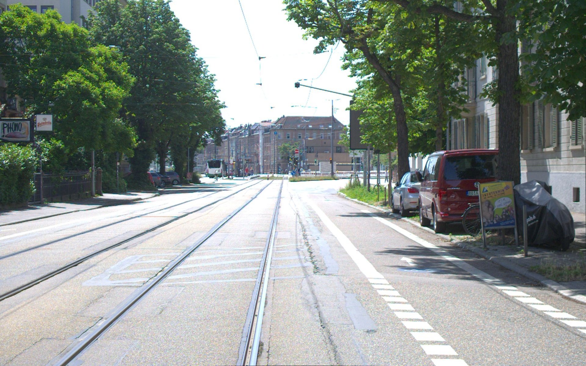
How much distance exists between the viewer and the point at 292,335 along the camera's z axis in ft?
31.6

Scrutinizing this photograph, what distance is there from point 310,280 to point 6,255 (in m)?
6.58

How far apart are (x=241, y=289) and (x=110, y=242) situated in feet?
30.3

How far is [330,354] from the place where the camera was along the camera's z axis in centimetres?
877

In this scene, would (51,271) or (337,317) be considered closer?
(337,317)

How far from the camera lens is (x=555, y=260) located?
18.3m

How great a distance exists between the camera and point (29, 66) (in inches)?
2333

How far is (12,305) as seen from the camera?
11.7 metres

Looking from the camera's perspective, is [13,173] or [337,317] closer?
[337,317]

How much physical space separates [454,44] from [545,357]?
22525 mm

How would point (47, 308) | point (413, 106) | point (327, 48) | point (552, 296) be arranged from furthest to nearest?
point (413, 106), point (327, 48), point (552, 296), point (47, 308)

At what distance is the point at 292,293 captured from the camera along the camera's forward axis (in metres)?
13.1

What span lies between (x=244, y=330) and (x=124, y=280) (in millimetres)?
4733

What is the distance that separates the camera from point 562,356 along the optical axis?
8728 mm

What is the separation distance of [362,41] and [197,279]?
2354cm

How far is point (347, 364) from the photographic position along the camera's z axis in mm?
8210

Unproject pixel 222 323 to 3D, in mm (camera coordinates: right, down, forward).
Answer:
(-682, 1425, 10409)

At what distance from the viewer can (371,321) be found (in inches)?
414

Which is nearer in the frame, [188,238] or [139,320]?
[139,320]

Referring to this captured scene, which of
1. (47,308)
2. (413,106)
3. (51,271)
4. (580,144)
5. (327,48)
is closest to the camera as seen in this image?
(47,308)

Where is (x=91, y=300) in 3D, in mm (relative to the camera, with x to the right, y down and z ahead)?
(-2287, 1388, 12000)

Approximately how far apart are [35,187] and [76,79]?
10.3 meters

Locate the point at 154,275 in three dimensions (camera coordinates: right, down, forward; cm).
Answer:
(-197, 138, 1509)
